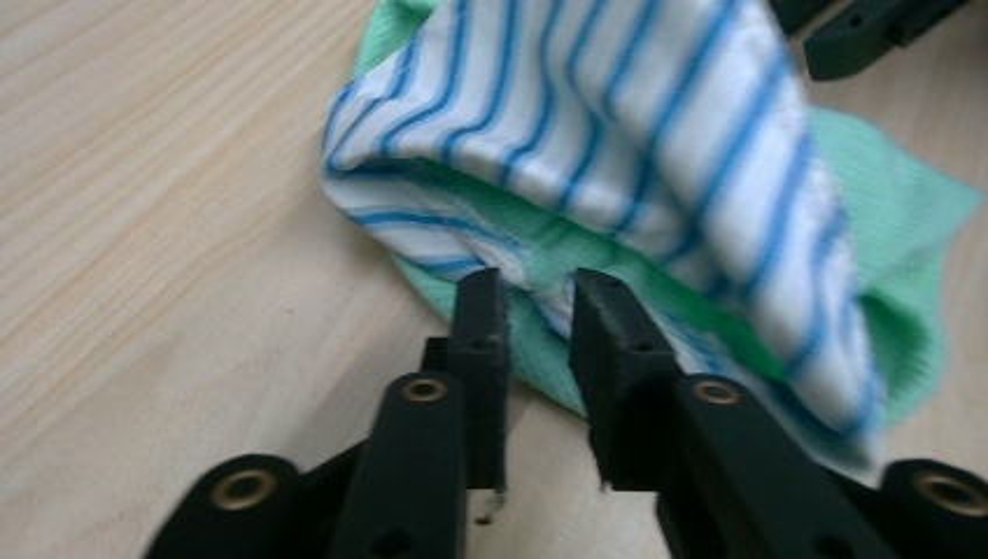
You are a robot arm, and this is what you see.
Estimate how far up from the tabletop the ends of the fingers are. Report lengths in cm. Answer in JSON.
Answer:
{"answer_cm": 2.3}
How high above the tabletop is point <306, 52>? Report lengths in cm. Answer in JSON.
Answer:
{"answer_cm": 0.0}
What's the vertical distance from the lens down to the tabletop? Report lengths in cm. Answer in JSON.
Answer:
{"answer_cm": 12.9}
